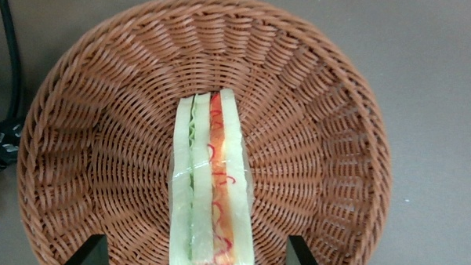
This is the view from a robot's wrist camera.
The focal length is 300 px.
Which way in the image, up or down, should the robot move the round brown wicker basket located at (322, 107) to put it at the sandwich located at (208, 201)?
Answer:
Down.
right or left: where does the sandwich located at (208, 201) have to go to get to the round brown wicker basket located at (322, 107)?
Answer:
Right.
